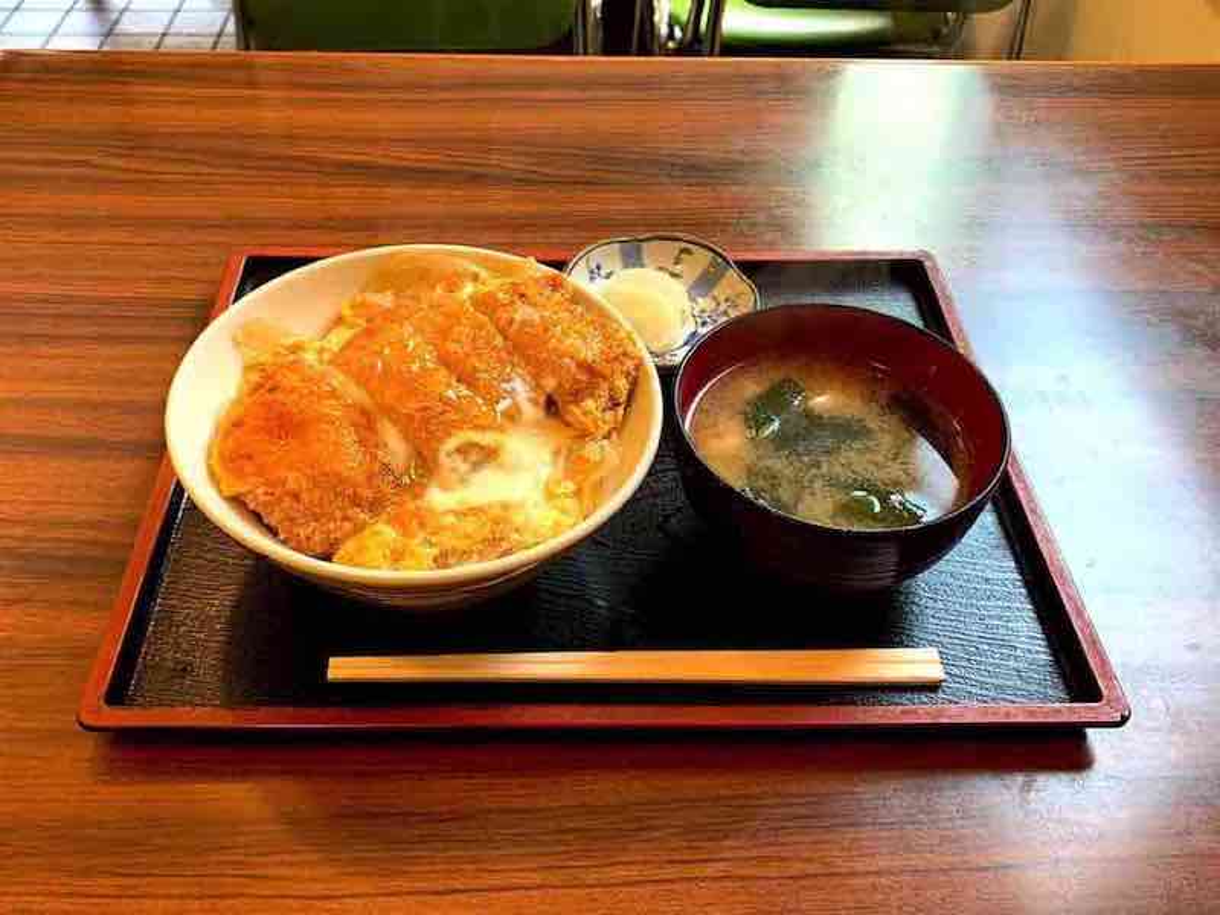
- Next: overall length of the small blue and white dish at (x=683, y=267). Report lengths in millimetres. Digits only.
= 80
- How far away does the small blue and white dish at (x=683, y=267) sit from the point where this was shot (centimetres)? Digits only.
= 71
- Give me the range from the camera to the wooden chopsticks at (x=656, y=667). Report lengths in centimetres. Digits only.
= 54
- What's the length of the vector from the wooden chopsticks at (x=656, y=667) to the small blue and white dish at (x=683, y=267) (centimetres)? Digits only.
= 23
